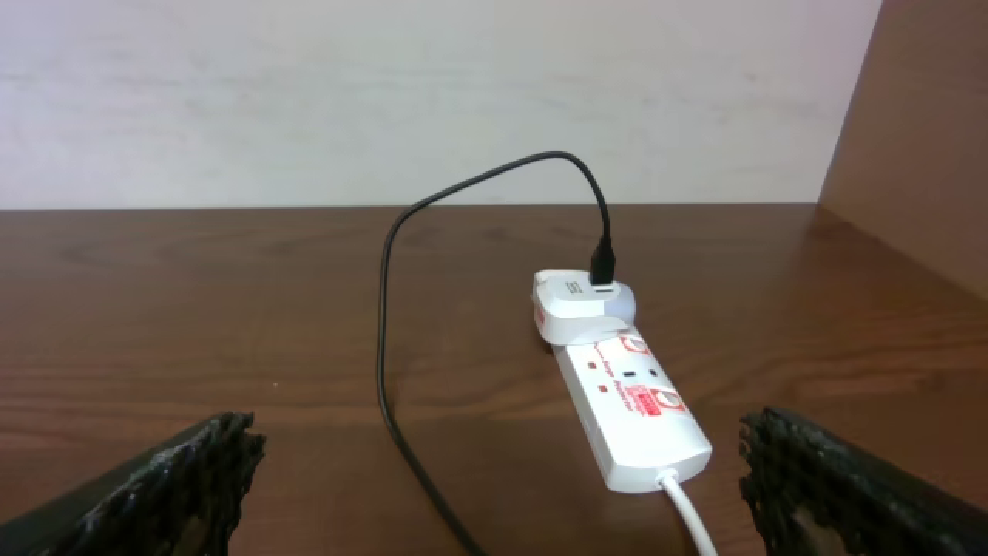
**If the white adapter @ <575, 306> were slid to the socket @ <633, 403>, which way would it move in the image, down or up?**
Down

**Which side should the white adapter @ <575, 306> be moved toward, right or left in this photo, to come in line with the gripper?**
Left

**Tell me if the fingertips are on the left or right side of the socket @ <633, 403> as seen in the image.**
Left

